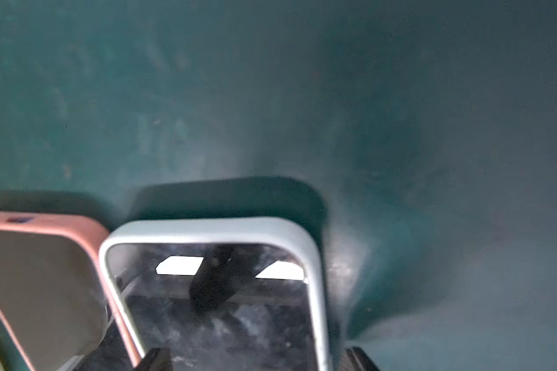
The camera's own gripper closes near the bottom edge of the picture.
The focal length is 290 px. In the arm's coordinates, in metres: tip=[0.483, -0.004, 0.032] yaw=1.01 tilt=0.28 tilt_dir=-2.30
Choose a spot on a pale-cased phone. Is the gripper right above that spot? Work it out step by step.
Pale-cased phone: at (218, 307)
Going straight down, the gripper lands at: (254, 349)
Gap right in the image ≈ -0.012 m
Gap up in the image ≈ 0.015 m
Image right, in the arm's axes = (cos(yaw), sin(yaw)) = (cos(1.01), sin(1.01)) = (0.532, 0.847)
Image up, in the arm's axes = (-sin(yaw), cos(yaw)) = (-0.847, 0.532)
Move = gap right × image right + gap up × image up = -0.012 × (0.532, 0.847) + 0.015 × (-0.847, 0.532) = (-0.019, -0.002) m
Target = tip + move = (0.483, -0.004) + (-0.019, -0.002) = (0.464, -0.006) m
Distance to move = √((-0.019)² + (-0.002)²) = 0.019 m
Lined up (within 0.02 m)? 0.019 < 0.02, so yes
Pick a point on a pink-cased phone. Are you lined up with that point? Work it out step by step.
Pink-cased phone: at (37, 289)
Going straight down, the gripper lands at: (254, 349)
Gap right in the image ≈ -0.095 m
Gap up in the image ≈ 0.001 m
Image right, in the arm's axes = (cos(yaw), sin(yaw)) = (cos(1.01), sin(1.01)) = (0.532, 0.847)
Image up, in the arm's axes = (-sin(yaw), cos(yaw)) = (-0.847, 0.532)
Move = gap right × image right + gap up × image up = -0.095 × (0.532, 0.847) + 0.001 × (-0.847, 0.532) = (-0.051, -0.080) m
Target = tip + move = (0.483, -0.004) + (-0.051, -0.080) = (0.432, -0.084) m
Distance to move = √((-0.051)² + (-0.080)²) = 0.095 m
Lined up (within 0.02 m)? 0.095 ≥ 0.02, so no
